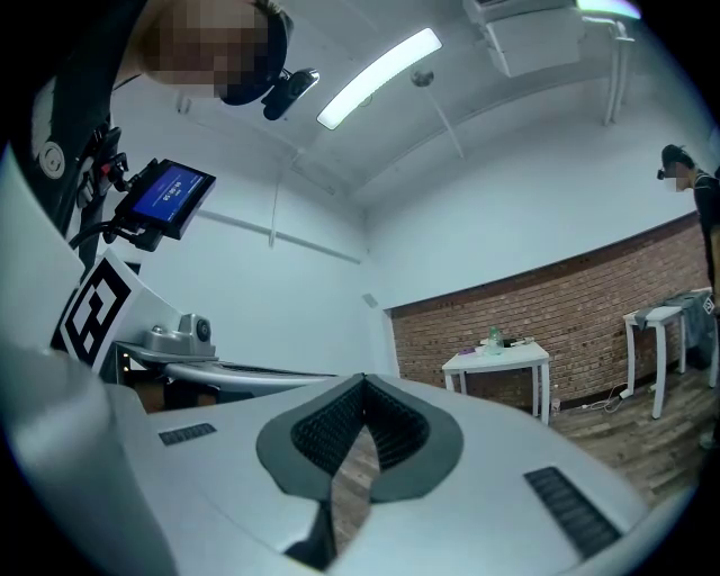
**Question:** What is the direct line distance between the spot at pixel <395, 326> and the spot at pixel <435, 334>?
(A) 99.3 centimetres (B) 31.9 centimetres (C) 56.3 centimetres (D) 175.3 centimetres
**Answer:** C

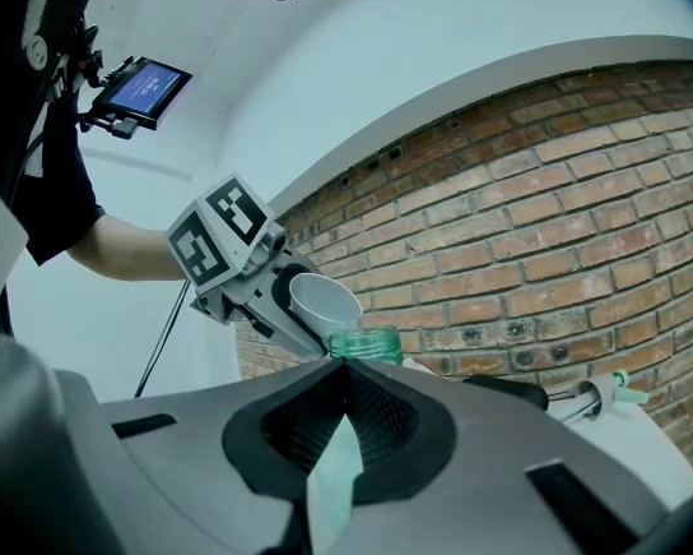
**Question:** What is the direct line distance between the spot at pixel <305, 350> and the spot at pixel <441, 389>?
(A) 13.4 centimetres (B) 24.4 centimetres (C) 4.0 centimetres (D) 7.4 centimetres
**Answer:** A

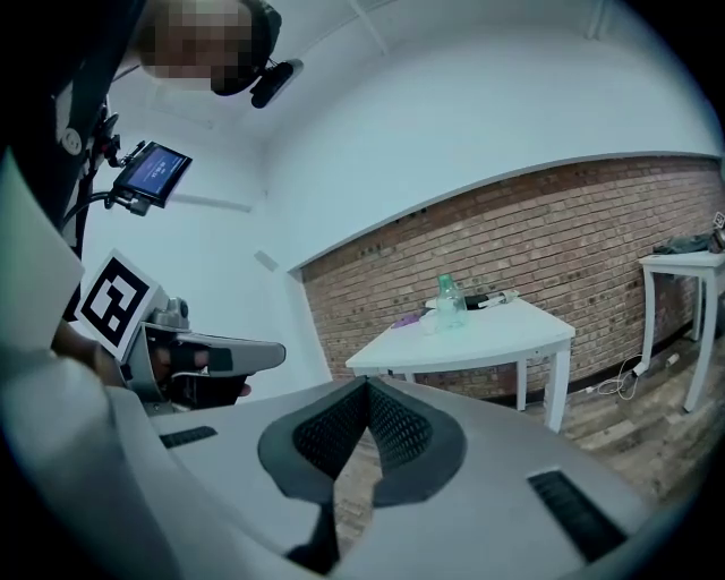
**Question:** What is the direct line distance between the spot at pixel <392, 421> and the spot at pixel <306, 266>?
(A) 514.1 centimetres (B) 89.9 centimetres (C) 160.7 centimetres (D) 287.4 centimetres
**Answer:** C

